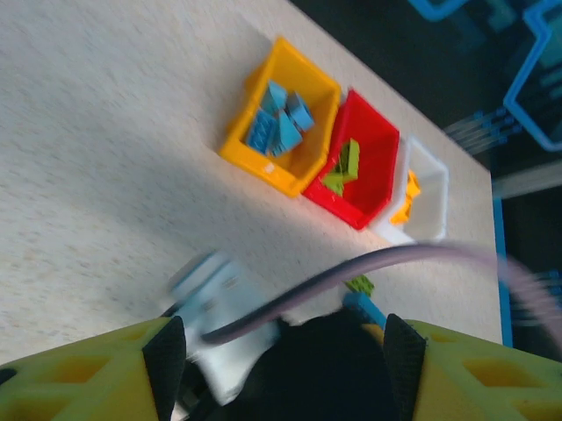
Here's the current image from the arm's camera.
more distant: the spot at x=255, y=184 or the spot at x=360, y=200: spot at x=360, y=200
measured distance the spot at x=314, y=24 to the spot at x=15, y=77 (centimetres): 49.0
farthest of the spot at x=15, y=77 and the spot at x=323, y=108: spot at x=323, y=108
